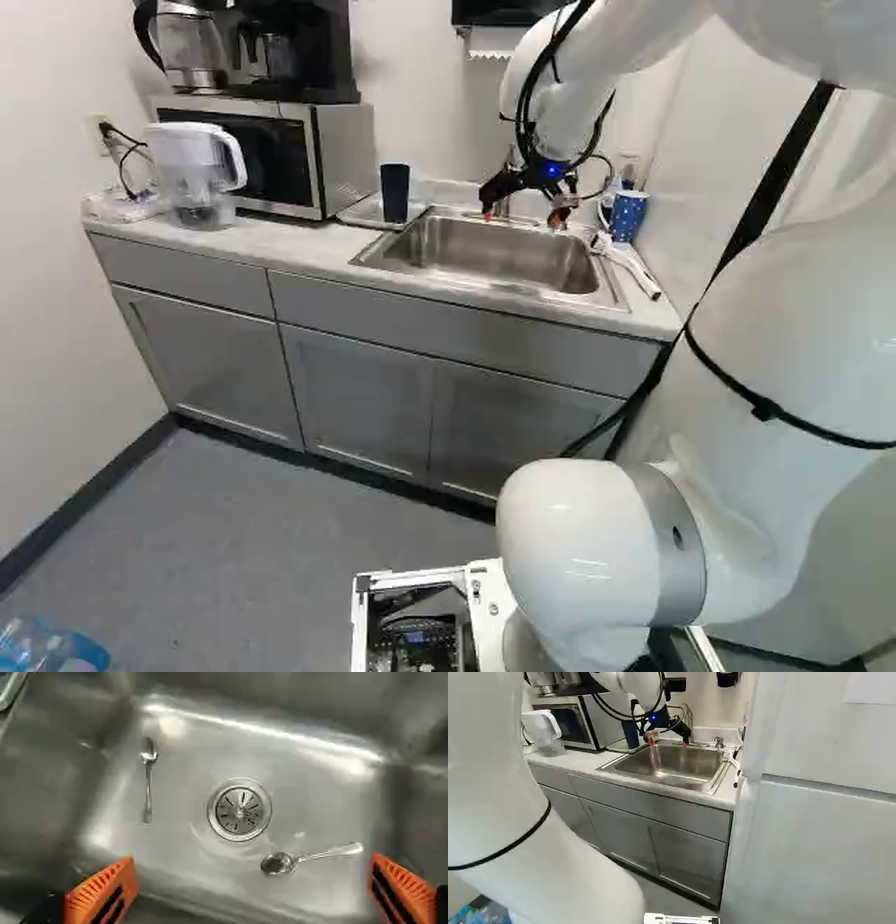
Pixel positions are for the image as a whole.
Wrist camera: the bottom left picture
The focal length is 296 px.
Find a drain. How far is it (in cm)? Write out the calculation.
Location: (239, 810)
Opposite edges: (208, 809), (271, 809)
Apparent span = 271 - 208 = 63 px
Real span ≈ 11.6 cm
Distance = focal length * real span / apparent span = 296 * 11.6 / 63 = 54.5 cm
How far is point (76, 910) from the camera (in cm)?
12.9
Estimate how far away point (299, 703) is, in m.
0.502
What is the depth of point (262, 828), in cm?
53.0
